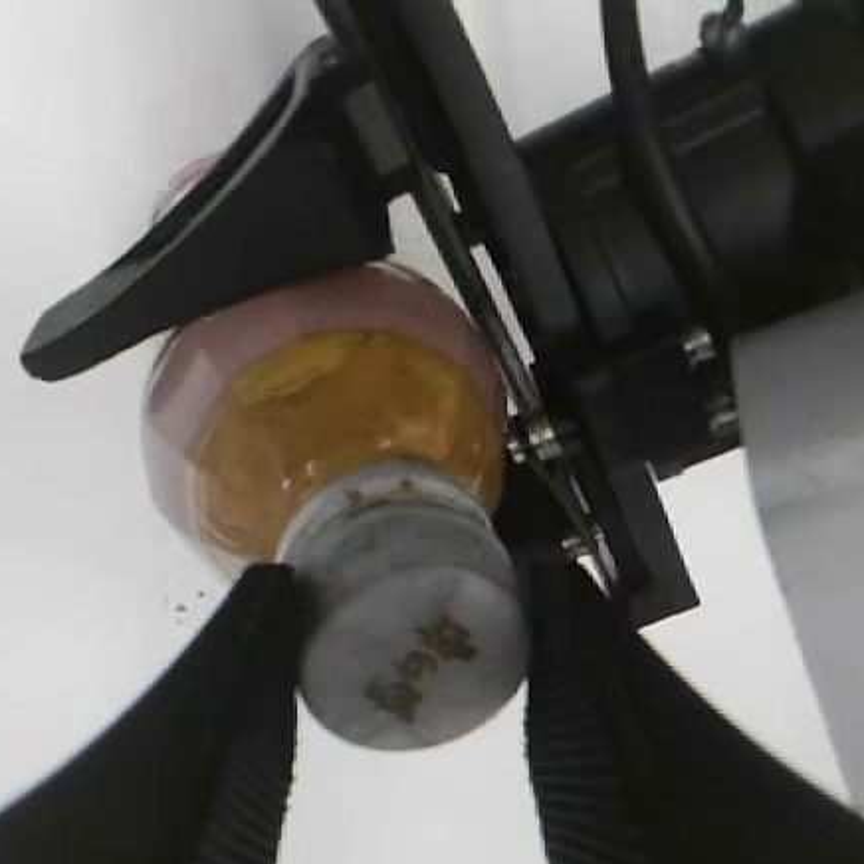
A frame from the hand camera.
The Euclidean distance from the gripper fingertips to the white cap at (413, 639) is 0.006 metres.
